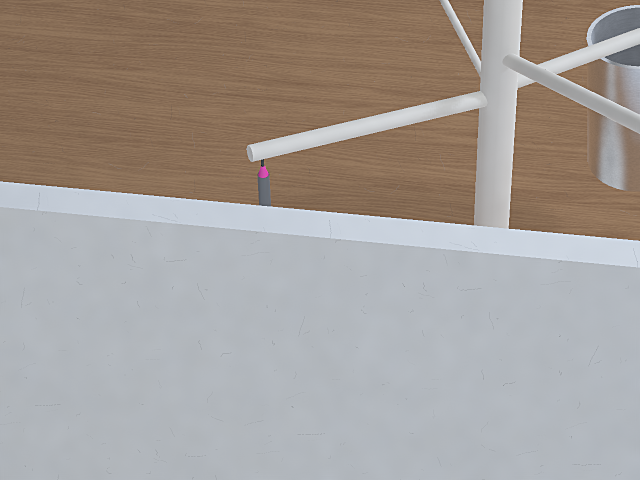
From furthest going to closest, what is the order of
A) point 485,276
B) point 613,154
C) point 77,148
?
1. point 77,148
2. point 613,154
3. point 485,276

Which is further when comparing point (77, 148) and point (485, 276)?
point (77, 148)

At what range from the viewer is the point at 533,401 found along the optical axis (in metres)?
0.969

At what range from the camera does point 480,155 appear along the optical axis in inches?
47.55

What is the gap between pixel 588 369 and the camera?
37.24 inches

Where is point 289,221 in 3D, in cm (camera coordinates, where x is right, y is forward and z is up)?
(-1.6, 92.5, 1.0)

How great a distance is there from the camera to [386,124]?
114.9cm

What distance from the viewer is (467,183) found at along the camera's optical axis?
4.605 ft

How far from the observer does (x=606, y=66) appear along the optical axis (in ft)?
3.947

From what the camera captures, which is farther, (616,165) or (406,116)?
(616,165)

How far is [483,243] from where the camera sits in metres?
0.909

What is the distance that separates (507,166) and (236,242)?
33.4 centimetres

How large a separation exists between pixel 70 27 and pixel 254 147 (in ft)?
1.655

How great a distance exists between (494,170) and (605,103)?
0.590ft

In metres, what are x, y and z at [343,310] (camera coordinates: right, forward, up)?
(0.012, 0.947, -0.037)

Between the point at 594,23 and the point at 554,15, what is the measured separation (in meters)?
0.341

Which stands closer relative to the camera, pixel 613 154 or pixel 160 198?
pixel 160 198

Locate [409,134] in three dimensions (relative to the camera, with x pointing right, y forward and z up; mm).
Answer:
(72, 1451, 85)

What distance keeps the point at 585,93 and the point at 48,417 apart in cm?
36.8

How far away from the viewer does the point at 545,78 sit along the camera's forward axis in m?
1.099

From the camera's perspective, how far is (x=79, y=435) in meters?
1.052

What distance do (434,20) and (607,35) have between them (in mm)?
338

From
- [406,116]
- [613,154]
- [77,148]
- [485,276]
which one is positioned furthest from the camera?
[77,148]
